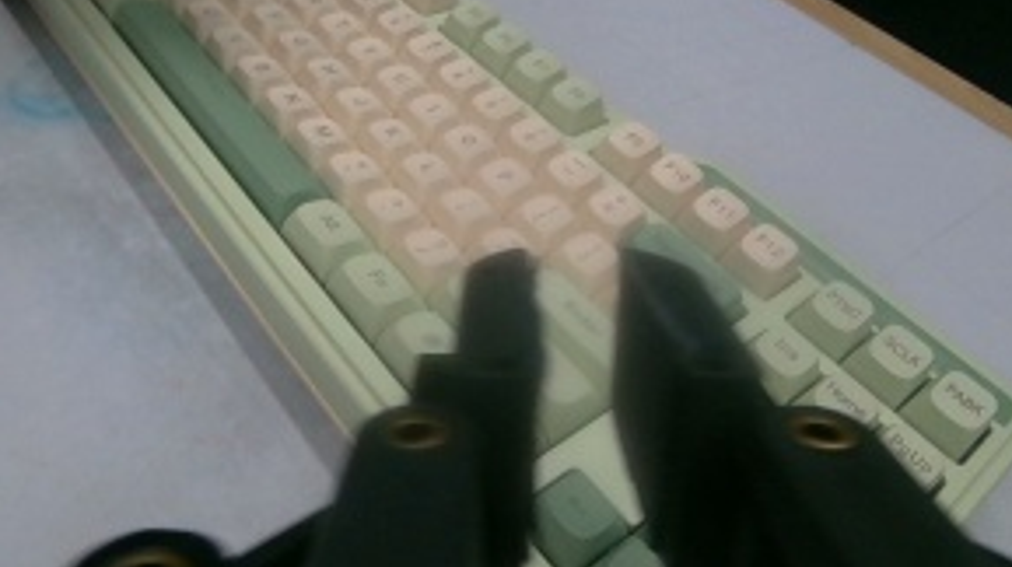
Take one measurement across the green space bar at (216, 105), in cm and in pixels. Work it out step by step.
True size: about 1.7 cm
Endpoints: (193, 125), (236, 89)
Size in the image = sqrt((236 - 193)^2 + (125 - 89)^2) = 56 px
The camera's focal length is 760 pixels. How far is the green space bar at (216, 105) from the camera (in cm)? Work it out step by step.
Depth = focal length * true size / size in the image = 760 * 1.7 / 56 = 23.1 cm
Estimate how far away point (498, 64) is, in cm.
27.2
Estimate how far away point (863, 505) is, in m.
0.062
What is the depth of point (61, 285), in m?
0.206
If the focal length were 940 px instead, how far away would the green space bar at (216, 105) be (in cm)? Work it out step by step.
Depth = focal length * true size / size in the image = 940 * 1.7 / 56 = 28.5 cm
